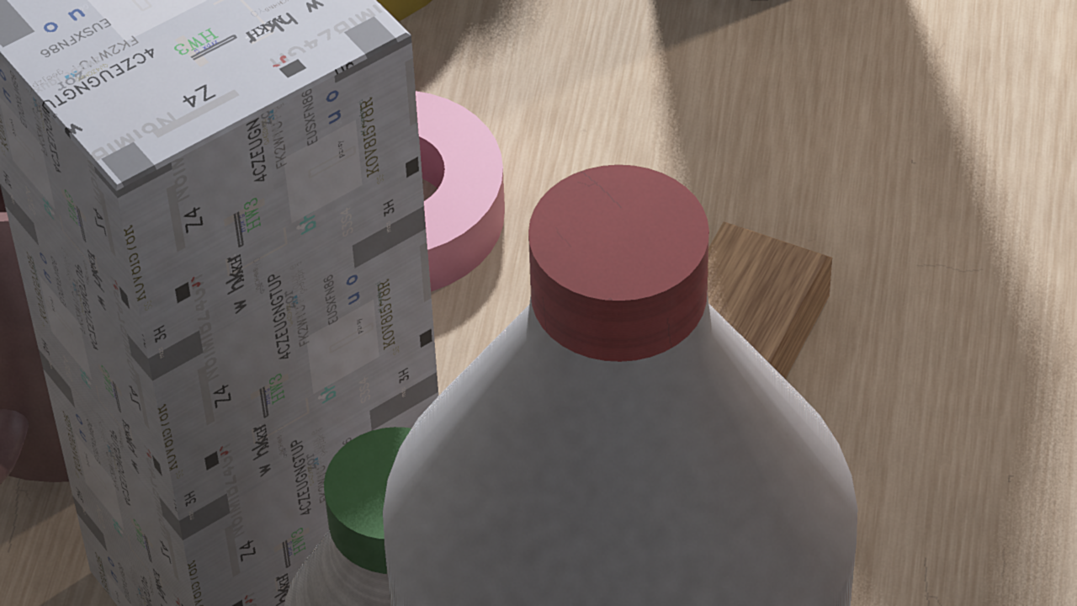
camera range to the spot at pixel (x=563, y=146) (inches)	37.3
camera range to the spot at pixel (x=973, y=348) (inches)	35.2
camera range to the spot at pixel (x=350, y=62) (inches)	26.4
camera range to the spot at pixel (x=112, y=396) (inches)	29.0
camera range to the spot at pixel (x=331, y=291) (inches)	28.3
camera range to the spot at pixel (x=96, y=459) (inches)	30.7
